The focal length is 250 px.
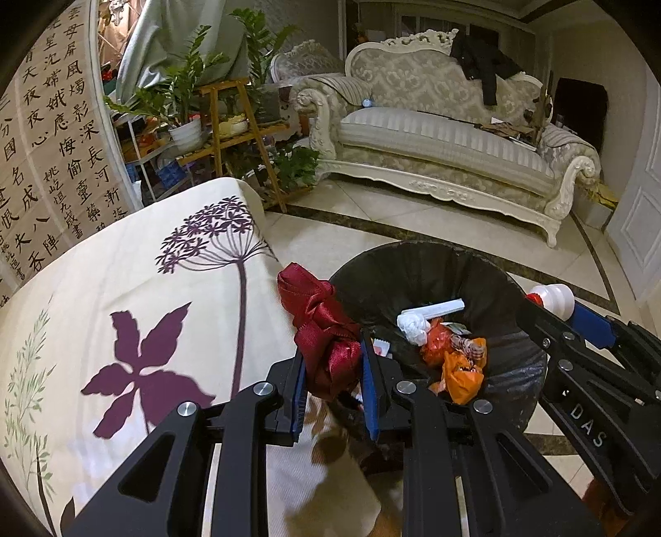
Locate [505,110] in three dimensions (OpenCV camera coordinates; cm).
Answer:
(120.2, -116.4, 116.7)

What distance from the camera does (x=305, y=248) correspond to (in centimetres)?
114.6

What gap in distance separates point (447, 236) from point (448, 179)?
0.329 m

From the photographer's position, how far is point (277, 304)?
16.9cm

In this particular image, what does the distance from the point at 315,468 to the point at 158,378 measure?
11.4 centimetres

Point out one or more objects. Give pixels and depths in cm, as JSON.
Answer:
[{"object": "cream floral cloth", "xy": [124, 289], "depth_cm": 18.4}, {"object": "bin", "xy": [417, 269], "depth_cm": 34.1}, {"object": "crumpled dark red ribbon", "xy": [322, 331], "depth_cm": 10.1}]

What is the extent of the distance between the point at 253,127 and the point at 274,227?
1.721 feet

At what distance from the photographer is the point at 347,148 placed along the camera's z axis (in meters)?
1.321

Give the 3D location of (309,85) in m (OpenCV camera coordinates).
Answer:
(-0.135, -1.085, 1.128)

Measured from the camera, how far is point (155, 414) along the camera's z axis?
112 mm

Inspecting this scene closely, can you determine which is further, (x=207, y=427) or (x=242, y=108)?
(x=242, y=108)

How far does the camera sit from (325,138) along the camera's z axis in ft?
4.316

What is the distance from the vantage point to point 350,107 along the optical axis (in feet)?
4.145

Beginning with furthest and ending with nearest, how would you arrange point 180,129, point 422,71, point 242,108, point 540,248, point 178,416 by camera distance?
point 422,71 > point 540,248 > point 242,108 > point 180,129 > point 178,416

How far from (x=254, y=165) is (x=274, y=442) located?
1.346 m

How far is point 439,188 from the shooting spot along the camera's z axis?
1268 millimetres

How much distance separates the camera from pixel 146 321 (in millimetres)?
160

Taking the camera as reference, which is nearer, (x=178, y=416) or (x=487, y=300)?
(x=178, y=416)
